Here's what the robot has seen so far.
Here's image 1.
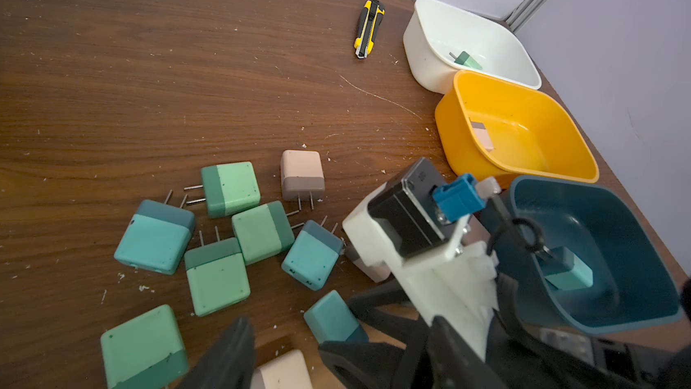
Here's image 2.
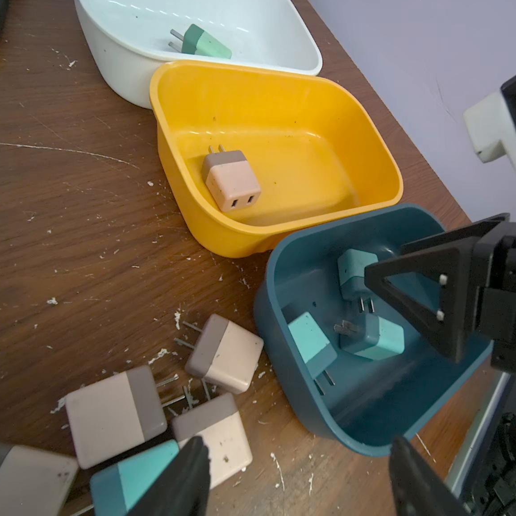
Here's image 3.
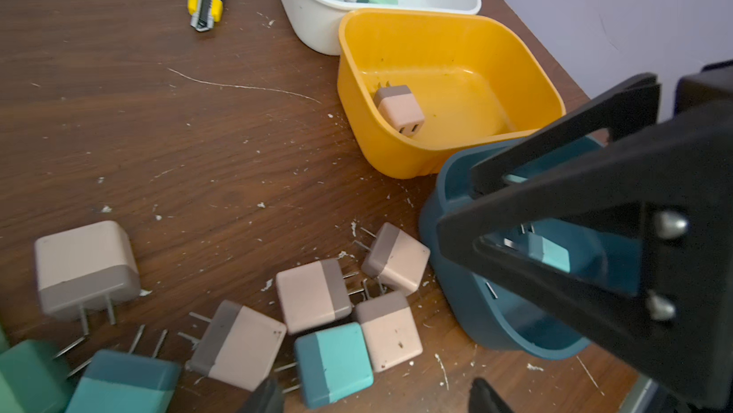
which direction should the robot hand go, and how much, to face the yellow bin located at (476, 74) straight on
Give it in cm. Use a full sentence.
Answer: Lining the jaws up with the yellow bin located at (476, 74) requires a translation of 14.5 centimetres right and 6.0 centimetres up.
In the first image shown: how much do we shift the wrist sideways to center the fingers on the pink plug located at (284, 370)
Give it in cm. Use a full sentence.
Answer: To line the gripper up with the pink plug located at (284, 370), it needs to move 3.8 centimetres left.
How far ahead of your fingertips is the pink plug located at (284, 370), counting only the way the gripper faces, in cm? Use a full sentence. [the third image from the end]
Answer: The along-axis distance from the fingertips to the pink plug located at (284, 370) works out to 5.1 centimetres.
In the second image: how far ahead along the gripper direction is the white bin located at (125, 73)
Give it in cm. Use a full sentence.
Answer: Ignoring sideways offset, the white bin located at (125, 73) is ahead of the fingertips along the tool axis by 24.3 centimetres.
